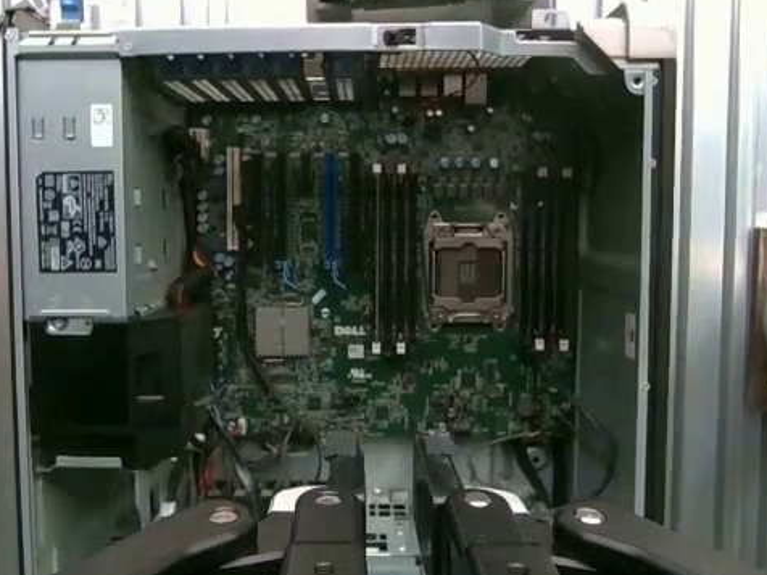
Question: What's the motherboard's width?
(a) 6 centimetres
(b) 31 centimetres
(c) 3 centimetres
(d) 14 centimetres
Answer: b

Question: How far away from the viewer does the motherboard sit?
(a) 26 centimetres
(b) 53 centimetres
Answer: b

